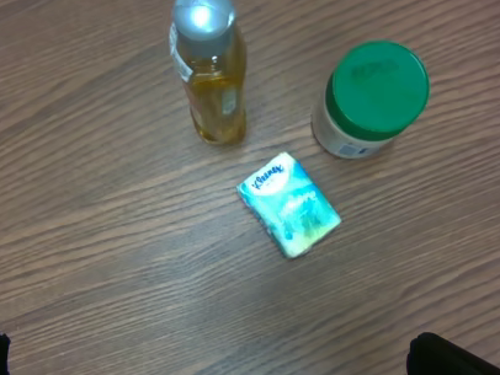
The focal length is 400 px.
- Would the green-lidded jar have to move rightward in the picture to reach its centre?
[A] yes
[B] no
- [B]
- With y measured downward from the top of the image, whose center has the lower y number, the teal tissue pack or the green-lidded jar?
[A] the teal tissue pack
[B] the green-lidded jar
- [B]
- Tap the green-lidded jar on its side nearest the teal tissue pack. Does it scoot left or right as the camera sees it?
[A] left
[B] right
- [B]
